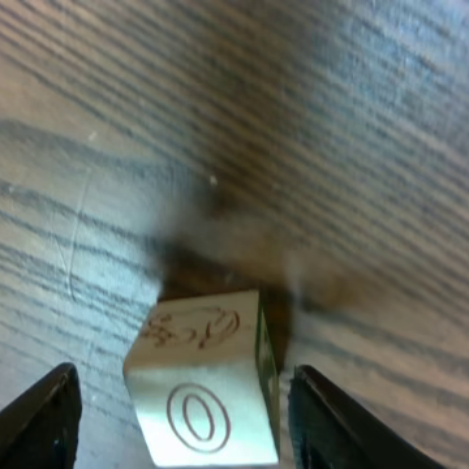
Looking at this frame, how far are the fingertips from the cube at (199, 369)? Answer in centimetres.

1.2

